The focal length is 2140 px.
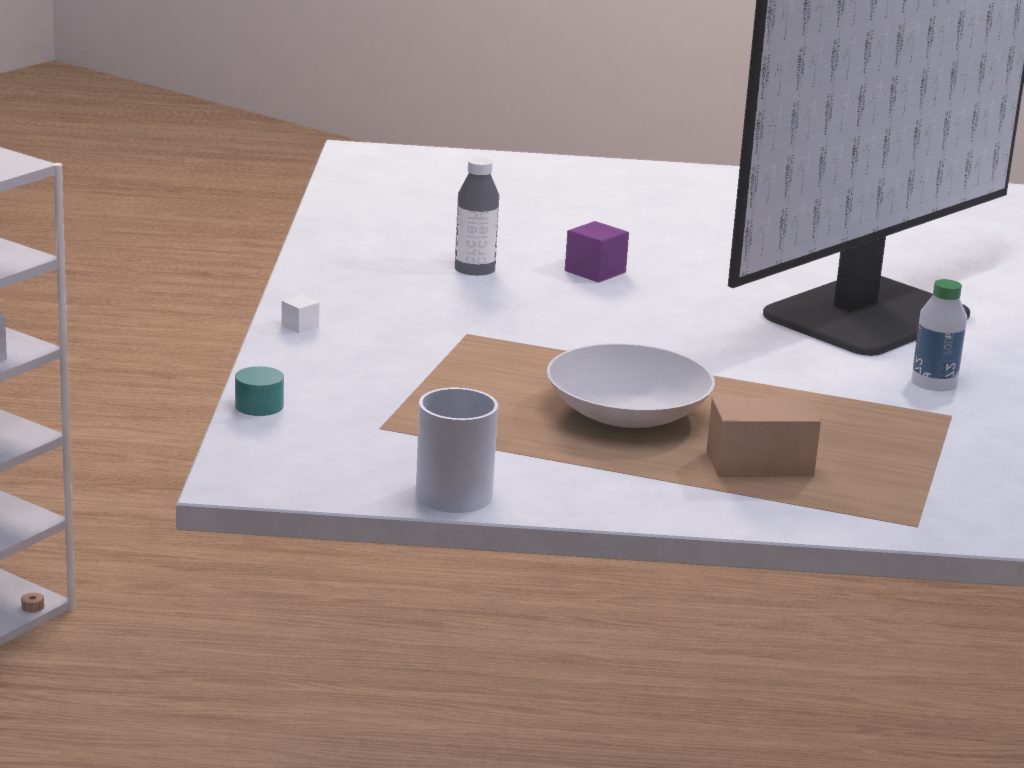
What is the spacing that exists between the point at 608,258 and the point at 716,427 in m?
0.527

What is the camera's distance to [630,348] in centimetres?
232.8

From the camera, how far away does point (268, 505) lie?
202.3 cm

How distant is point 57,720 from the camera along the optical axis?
306.3 centimetres

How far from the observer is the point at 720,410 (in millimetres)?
2131

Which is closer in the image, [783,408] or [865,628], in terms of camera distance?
[783,408]

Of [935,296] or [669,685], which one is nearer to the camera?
[935,296]

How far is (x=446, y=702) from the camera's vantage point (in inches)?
124.54

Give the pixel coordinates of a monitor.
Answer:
(869, 147)

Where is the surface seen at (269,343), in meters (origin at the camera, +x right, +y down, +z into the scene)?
(-0.270, -0.045, 2.387)

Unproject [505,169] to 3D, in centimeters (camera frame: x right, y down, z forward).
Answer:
(-0.9, -30.3, 301.9)

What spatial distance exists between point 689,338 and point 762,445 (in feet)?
1.204

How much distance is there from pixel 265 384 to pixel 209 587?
1.309 metres

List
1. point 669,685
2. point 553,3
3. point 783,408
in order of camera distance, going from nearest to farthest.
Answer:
point 783,408, point 669,685, point 553,3

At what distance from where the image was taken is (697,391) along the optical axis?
2267 millimetres

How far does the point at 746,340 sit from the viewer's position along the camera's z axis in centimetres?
247.3

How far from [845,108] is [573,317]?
15.63 inches

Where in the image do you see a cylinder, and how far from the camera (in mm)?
(259,391), 2196 mm

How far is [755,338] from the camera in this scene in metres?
2.480
